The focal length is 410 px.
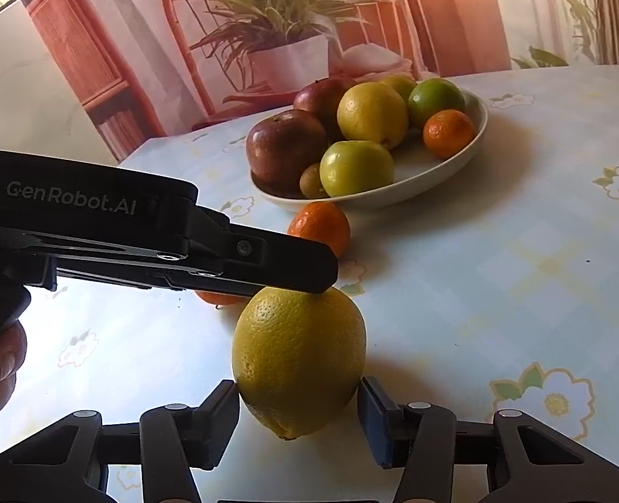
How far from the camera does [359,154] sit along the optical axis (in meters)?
0.26

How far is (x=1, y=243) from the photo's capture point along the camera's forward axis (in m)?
0.11

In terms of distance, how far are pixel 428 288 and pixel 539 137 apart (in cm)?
17.9

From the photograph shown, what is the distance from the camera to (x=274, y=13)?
57.5cm

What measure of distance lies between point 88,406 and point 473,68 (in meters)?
0.63

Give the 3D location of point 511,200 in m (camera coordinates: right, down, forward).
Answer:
(0.128, -0.034, 0.243)

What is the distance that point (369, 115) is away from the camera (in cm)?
29.9

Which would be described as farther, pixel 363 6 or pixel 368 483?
pixel 363 6

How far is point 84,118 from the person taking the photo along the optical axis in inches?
39.45

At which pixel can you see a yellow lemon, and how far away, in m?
(298, 357), 0.125 m

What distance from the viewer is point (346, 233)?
0.25m

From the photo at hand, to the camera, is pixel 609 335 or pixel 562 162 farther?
pixel 562 162

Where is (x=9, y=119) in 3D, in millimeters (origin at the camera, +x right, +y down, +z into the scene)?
(-803, -379, 882)

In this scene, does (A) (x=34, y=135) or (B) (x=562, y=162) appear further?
(A) (x=34, y=135)

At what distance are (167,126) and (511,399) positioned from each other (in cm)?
81.4

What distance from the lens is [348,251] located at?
262 millimetres

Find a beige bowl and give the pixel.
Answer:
(477, 123)

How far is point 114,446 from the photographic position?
0.08 m

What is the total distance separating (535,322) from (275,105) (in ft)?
2.04
